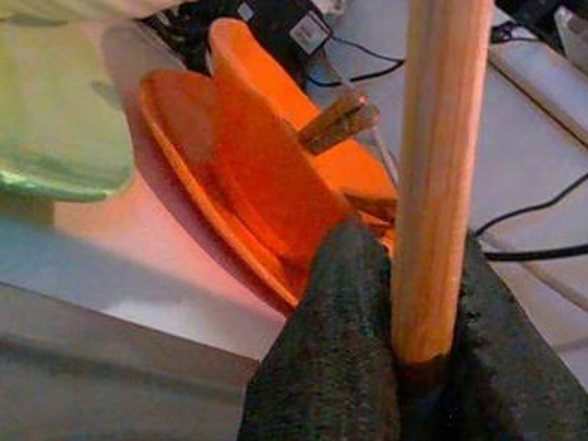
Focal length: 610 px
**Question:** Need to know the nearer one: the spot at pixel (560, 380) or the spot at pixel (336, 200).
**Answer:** spot at pixel (560, 380)

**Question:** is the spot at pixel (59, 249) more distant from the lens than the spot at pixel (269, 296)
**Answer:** no

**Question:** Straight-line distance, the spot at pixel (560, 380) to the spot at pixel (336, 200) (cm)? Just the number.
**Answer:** 20.1

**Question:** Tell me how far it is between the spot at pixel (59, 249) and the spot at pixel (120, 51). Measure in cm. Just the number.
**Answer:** 22.3

